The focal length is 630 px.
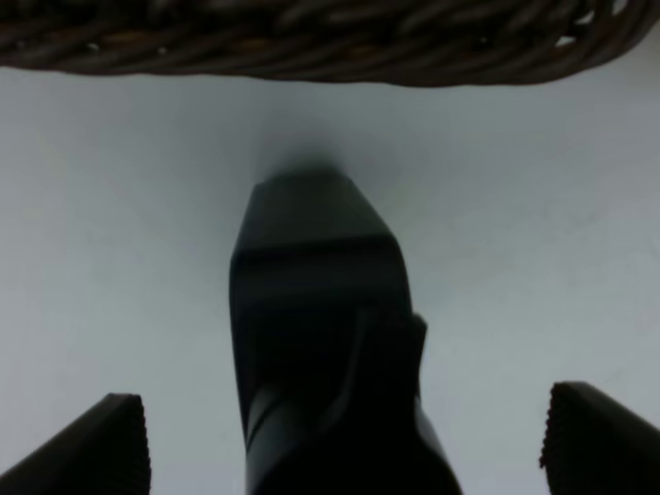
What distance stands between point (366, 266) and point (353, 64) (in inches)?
1.49

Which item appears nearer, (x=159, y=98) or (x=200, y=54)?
(x=200, y=54)

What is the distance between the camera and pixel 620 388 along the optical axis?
9.94 inches

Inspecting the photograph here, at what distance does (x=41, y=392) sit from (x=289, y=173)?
0.398 feet

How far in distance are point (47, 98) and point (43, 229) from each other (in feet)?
0.146

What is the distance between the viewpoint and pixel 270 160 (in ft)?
0.718

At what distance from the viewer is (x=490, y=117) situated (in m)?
0.222

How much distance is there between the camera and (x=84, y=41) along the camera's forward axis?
106 mm

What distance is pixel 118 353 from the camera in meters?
0.231

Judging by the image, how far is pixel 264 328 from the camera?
0.398 ft

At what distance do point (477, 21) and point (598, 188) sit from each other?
0.454ft

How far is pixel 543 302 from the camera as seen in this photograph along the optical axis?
0.241 meters

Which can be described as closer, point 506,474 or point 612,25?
point 612,25

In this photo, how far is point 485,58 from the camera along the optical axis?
0.379 feet

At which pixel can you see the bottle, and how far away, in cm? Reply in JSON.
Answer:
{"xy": [314, 309], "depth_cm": 12.0}

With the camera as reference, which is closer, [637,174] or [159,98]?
[159,98]

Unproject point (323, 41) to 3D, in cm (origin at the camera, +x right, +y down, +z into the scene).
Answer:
(-0.1, -3.6, 11.1)

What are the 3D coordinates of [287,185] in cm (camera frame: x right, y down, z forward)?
(-1.4, -1.9, 20.5)
